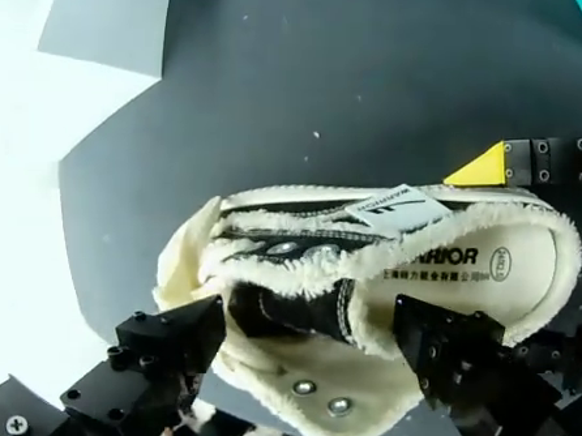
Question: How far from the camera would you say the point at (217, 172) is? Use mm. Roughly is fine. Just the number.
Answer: 210

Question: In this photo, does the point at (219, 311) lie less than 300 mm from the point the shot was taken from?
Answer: yes

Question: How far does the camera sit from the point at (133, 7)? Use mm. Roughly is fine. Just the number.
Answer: 183

